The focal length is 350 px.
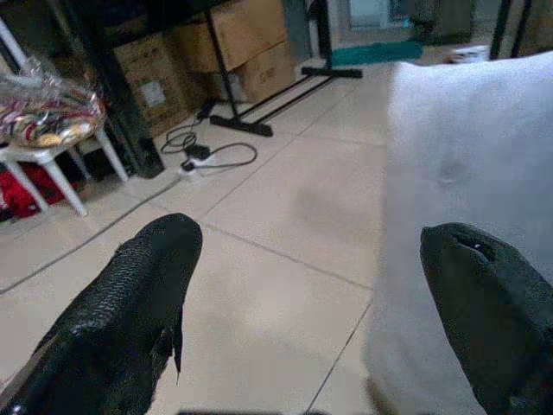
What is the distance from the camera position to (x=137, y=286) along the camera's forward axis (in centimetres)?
6.5

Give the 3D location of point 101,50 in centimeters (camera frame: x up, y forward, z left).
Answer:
(45.9, 103.3, 52.9)

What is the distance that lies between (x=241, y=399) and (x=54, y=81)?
955 millimetres

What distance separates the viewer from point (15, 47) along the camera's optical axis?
1.137m

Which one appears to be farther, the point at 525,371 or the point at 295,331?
the point at 295,331

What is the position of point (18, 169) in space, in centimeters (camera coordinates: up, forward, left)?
(11.6, 109.1, 81.7)

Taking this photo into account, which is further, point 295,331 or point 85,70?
point 85,70

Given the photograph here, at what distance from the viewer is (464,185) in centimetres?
27.3

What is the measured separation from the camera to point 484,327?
7.4 cm

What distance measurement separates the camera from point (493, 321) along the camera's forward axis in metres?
0.071

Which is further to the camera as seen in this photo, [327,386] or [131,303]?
[327,386]

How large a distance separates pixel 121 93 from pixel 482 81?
1.101m

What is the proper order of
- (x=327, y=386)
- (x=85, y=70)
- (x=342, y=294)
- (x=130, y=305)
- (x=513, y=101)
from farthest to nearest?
(x=85, y=70) > (x=342, y=294) > (x=327, y=386) > (x=513, y=101) > (x=130, y=305)

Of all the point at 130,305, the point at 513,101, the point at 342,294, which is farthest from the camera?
the point at 342,294

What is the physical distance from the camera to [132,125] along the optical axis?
3.802ft

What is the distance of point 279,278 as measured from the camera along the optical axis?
78.7 cm

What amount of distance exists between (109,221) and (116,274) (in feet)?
3.673

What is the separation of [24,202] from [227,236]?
73.6cm

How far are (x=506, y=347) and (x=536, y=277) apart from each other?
0.015 m

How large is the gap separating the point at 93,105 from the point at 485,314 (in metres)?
1.207

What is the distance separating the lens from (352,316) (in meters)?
0.681

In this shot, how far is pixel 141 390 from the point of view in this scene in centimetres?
6.8

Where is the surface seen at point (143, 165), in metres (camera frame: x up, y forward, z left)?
(0.141, 1.216, 0.477)
